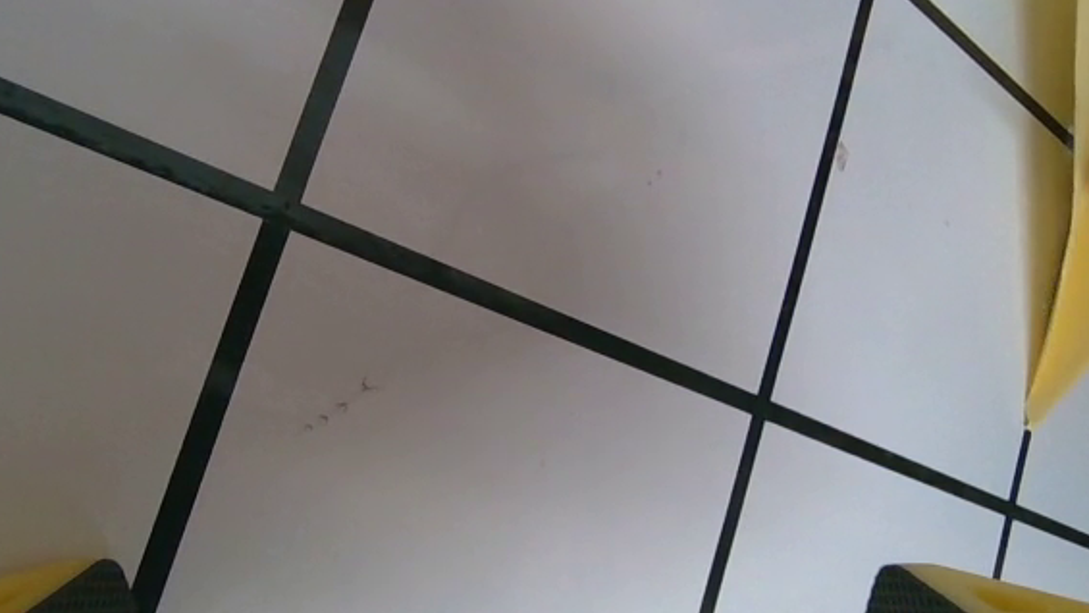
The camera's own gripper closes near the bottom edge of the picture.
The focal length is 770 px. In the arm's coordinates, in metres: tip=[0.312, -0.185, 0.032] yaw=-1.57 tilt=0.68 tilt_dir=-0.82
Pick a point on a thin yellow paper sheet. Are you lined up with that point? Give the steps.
Thin yellow paper sheet: pixel (1076, 336)
Where the gripper would land if lowered vertically: (414, 544)
Offset right in the picture ≈ 0.189 m
Offset up in the picture ≈ 0.028 m
Picture right, in the arm's axes = (cos(yaw), sin(yaw)) = (cos(-1.57), sin(-1.57)) = (0.001, -1.000)
Picture up, in the arm's axes = (-sin(yaw), cos(yaw)) = (1.000, 0.001)
Move = offset right × picture right + offset up × picture up = 0.189 × (0.001, -1.000) + 0.028 × (1.000, 0.001) = (0.028, -0.189) m
New position = tip + move = (0.312, -0.185) + (0.028, -0.189) = (0.340, -0.374) m
Length of the move = √(0.028² + (-0.189)²) = 0.191 m
Lined up (within 0.02 m)? 0.191 ≥ 0.02, so no
